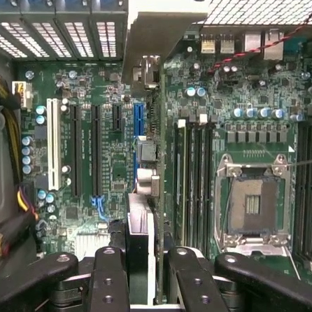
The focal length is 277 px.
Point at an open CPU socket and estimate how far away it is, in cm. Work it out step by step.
Location: (252, 203)
Edge pixels: (251, 253), (253, 164)
Size in the image = √((253 − 251)² + (253 − 164)²) = 89 px
Real size ≈ 8.8 cm
Depth = focal length × real size ÷ size in the image = 277 × 8.8 ÷ 89 = 27.4 cm
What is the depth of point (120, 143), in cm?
27.1
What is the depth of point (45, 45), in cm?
21.7
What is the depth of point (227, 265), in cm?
10.0
